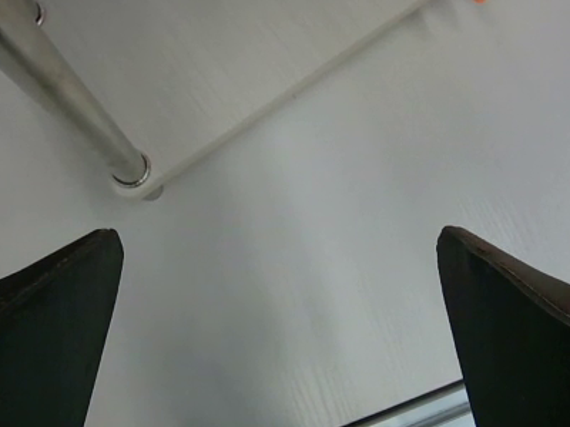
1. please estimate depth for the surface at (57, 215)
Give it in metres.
0.471 m
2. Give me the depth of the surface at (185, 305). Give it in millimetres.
462 mm
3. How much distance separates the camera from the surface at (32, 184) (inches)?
18.7 in
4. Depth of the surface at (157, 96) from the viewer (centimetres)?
42.3 cm
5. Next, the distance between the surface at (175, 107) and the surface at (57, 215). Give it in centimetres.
14.6 cm
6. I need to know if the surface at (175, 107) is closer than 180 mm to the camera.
no
